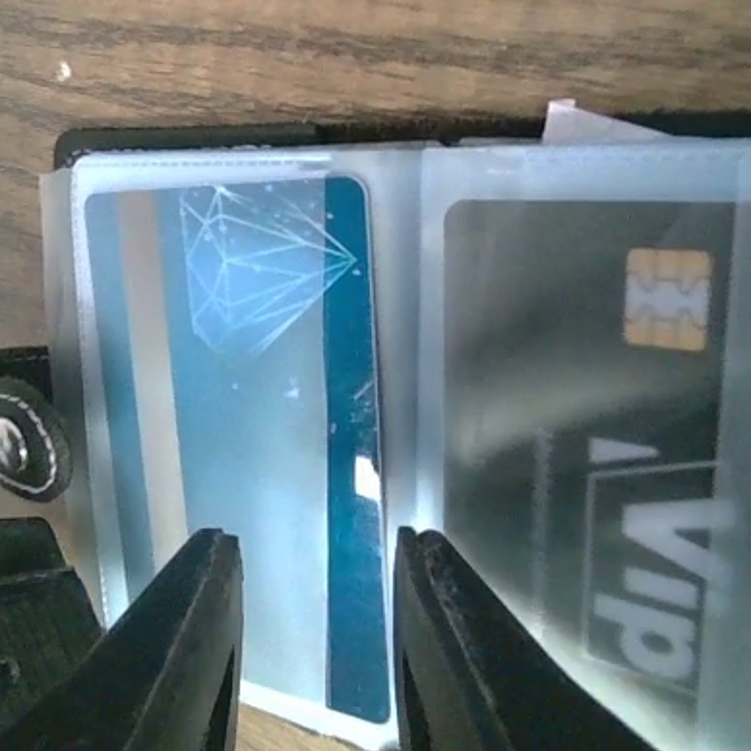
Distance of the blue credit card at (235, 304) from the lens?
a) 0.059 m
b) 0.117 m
b) 0.117 m
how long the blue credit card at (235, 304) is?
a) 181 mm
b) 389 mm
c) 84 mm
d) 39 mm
c) 84 mm
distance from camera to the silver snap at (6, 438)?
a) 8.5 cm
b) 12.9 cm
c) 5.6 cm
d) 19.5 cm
b) 12.9 cm
